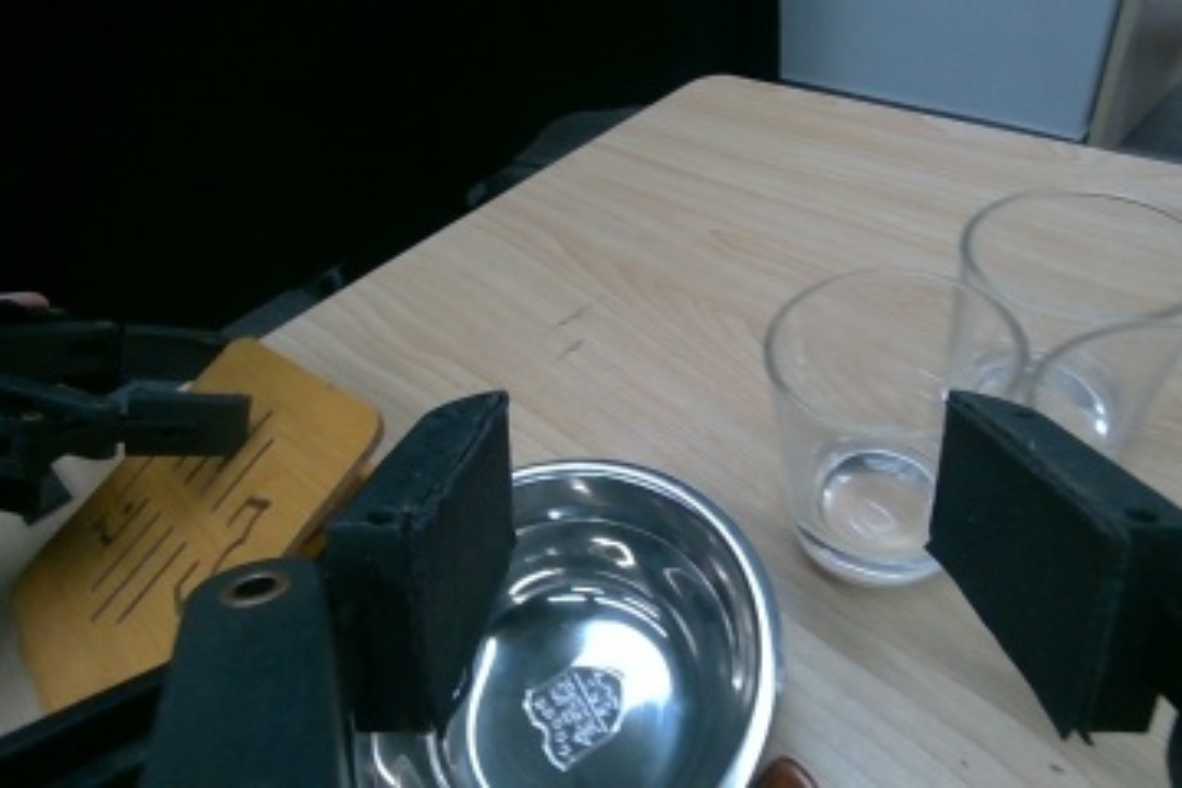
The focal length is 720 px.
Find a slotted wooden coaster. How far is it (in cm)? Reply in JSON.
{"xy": [182, 517], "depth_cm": 27.2}
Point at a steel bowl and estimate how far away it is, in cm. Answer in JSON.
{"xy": [625, 684], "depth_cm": 23.4}
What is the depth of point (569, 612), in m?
0.25
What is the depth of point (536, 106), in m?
1.51
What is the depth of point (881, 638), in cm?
23.1
